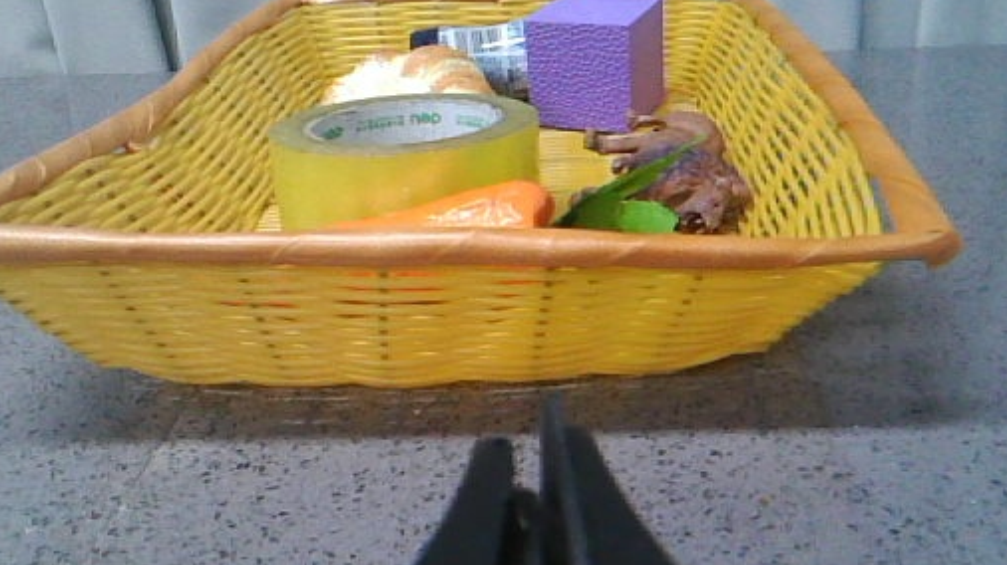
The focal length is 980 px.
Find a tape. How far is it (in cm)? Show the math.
Location: (404, 158)
Endpoints: (272, 178), (536, 119)
Size in pixels = √((536 - 272)² + (178 - 119)²) = 271 px
Actual size ≈ 10.6 cm
Depth = focal length × actual size / size in pixels = 980 × 10.6 / 271 = 38.3 cm
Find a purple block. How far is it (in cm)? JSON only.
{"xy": [592, 58], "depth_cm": 51.2}
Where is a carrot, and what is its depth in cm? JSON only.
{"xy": [454, 207], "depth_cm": 33.5}
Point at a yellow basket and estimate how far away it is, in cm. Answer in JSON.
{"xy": [424, 313], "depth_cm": 28.2}
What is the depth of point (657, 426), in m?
0.295
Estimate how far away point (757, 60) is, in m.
0.478
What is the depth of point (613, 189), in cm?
34.3
